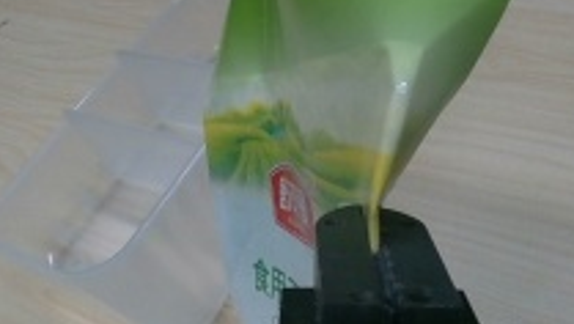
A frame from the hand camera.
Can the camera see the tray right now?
Yes
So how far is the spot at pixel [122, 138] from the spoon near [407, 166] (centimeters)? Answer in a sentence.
I can't tell, because I don't see any spoon.
